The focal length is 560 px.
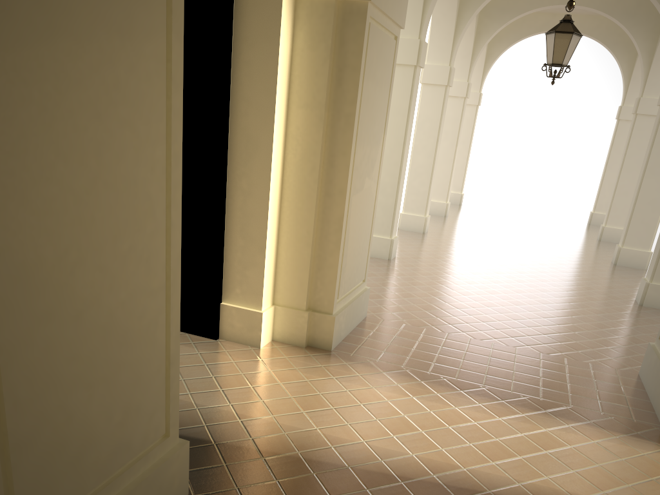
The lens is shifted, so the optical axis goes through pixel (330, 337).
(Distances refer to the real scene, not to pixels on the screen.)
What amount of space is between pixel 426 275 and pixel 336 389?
542 cm

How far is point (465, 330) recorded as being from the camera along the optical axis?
7756mm

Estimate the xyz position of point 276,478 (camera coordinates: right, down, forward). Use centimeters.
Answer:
(-40, 104, 415)

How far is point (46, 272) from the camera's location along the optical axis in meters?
2.33

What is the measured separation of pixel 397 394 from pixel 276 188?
2500 mm

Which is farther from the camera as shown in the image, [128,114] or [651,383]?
[651,383]

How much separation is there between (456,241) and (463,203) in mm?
8938

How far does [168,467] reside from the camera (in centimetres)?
354

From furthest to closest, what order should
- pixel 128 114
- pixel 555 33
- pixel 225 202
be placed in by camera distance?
pixel 555 33
pixel 225 202
pixel 128 114

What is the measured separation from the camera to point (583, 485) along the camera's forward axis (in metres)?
4.51

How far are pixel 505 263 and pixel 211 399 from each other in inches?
350

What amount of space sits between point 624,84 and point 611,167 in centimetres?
263

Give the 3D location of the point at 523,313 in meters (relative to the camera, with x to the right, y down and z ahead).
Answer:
(3.02, -0.38, 8.84)

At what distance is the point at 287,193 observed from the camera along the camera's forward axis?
6.09 m

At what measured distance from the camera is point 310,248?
244 inches

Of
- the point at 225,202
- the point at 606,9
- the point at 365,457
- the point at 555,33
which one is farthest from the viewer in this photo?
the point at 606,9

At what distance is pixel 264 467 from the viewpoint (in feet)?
14.0

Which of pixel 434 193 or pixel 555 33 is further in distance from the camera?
pixel 434 193

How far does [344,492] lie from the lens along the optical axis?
4086 millimetres

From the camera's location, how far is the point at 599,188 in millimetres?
19982

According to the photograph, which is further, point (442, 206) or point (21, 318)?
point (442, 206)

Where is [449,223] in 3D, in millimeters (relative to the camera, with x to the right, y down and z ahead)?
(3592, -3432, 16959)

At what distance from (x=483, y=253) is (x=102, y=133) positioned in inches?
457
